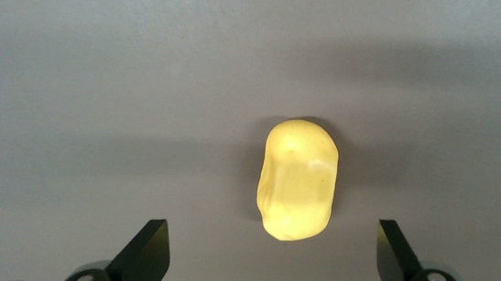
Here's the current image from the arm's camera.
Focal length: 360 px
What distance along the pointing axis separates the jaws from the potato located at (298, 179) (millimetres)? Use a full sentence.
Along where the gripper points, the separation between its tips and the potato located at (298, 179) is 64 millimetres.

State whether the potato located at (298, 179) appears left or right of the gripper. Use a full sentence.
Relative to my fingers, the potato located at (298, 179) is on my right.

